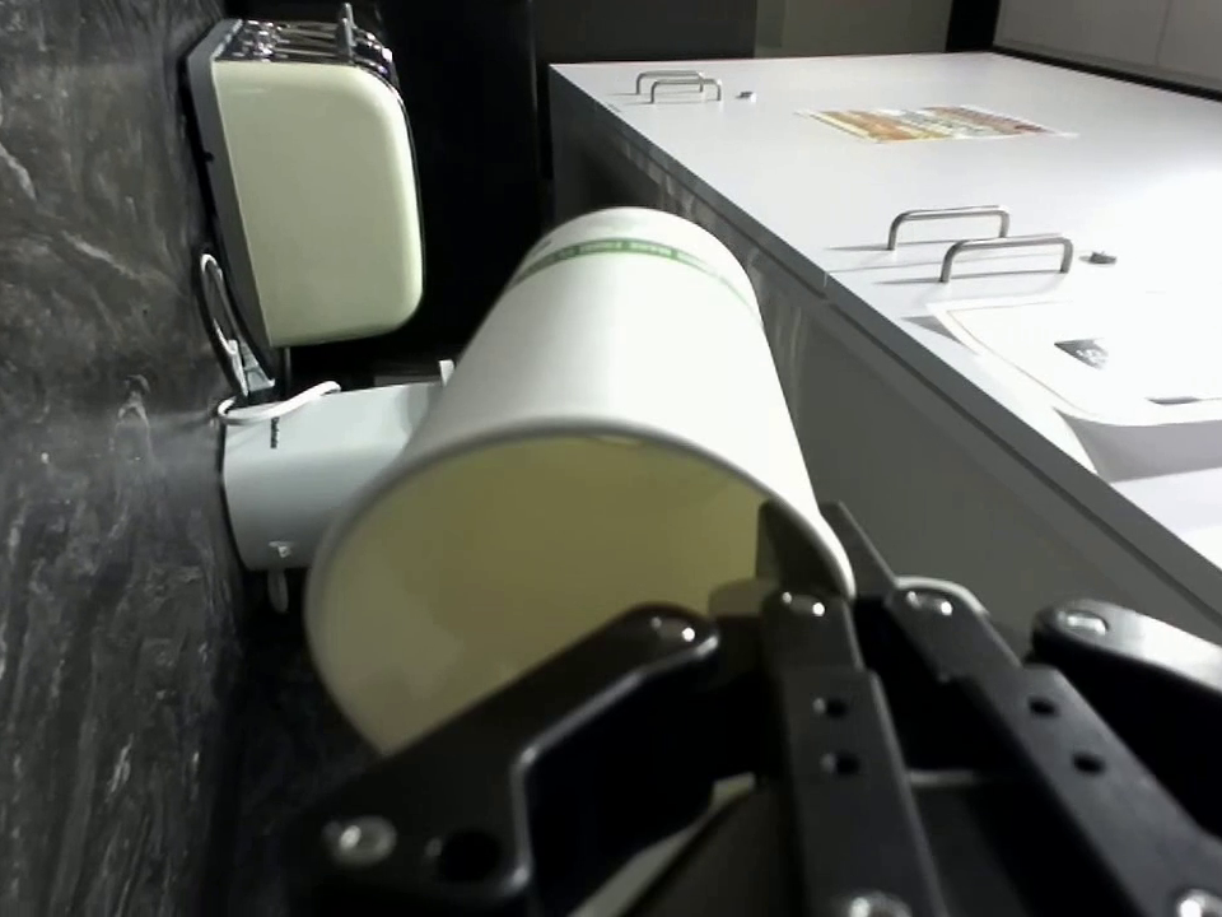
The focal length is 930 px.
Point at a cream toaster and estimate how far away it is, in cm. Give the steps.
Pixel: (321, 203)
Edge pixels: (211, 204), (415, 163)
Size in pixels = √((415 − 211)² + (204 − 163)²) = 208 px
Actual size ≈ 17.7 cm
Depth = focal length × actual size ÷ size in pixels = 930 × 17.7 ÷ 208 = 79.1 cm
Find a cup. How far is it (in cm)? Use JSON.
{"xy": [626, 355], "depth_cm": 15.0}
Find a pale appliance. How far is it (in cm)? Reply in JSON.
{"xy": [308, 485], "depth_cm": 74.3}
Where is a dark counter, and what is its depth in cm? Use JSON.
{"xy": [4, 511], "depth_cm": 35.3}
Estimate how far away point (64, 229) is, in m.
0.451
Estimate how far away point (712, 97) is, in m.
1.389
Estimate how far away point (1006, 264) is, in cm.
70.7
